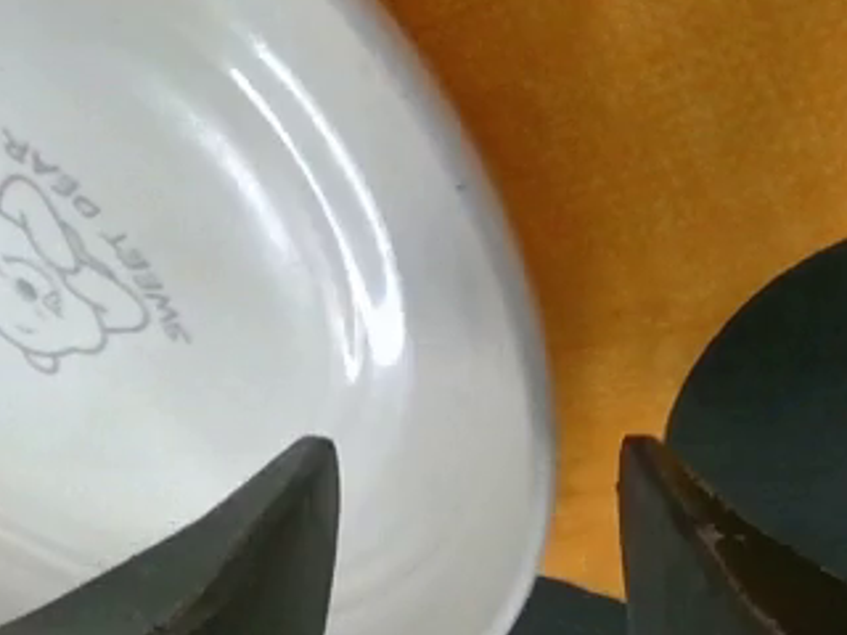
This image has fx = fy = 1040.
Work out how far left or right the plate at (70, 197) is from the claw.
Should be 2.7 in left.
How far past the fingertips, in the pointing direction, is the plate?
The plate: 1.8 in.
